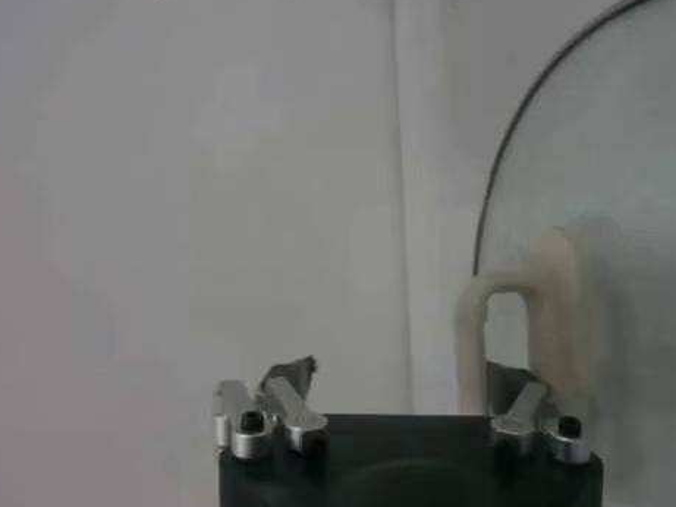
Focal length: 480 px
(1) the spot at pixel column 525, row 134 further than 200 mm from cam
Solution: yes
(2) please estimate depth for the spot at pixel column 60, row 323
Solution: about 477 mm
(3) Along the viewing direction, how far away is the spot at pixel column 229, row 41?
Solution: about 496 mm
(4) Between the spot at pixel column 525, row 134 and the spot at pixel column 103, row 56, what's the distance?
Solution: about 420 mm
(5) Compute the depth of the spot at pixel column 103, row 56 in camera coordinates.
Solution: about 485 mm
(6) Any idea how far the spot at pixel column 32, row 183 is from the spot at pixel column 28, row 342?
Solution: about 148 mm
